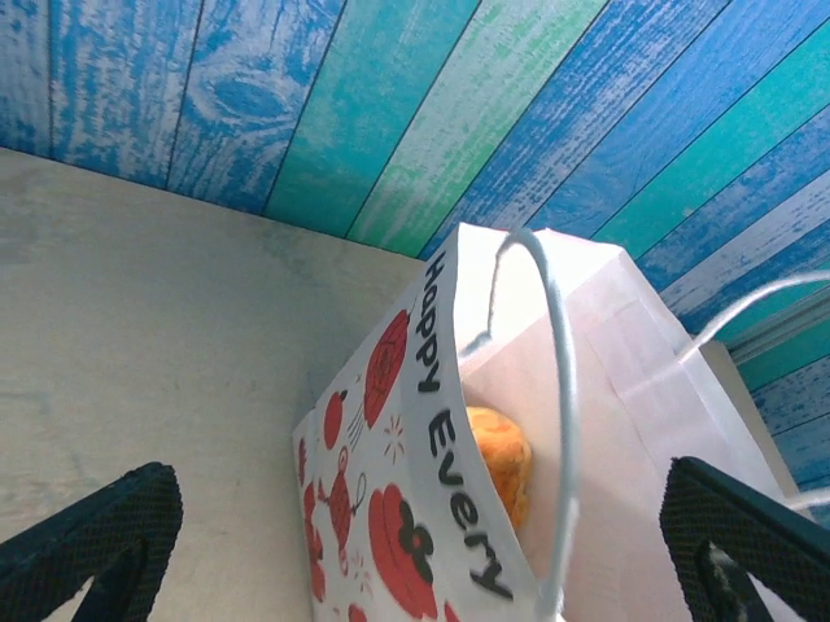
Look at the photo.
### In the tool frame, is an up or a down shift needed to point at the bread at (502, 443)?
down

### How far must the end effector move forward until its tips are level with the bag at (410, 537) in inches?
2.7 in

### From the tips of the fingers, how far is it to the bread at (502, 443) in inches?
9.4 in

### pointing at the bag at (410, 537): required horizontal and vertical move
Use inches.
0.1 in to the left, 3.9 in down

